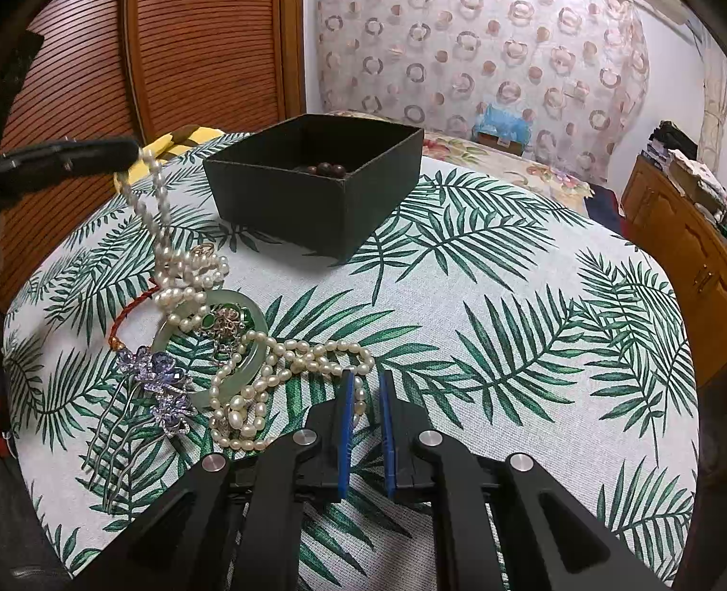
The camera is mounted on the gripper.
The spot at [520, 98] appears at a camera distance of 1.390 m.
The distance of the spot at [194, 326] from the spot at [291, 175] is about 0.102 m.
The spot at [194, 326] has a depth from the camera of 0.148 m.
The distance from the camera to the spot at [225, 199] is 0.200 m.
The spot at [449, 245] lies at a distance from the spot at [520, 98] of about 1.986 m.
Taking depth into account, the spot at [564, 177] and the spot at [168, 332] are 1.447 m apart.
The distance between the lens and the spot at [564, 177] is 1.013 m.
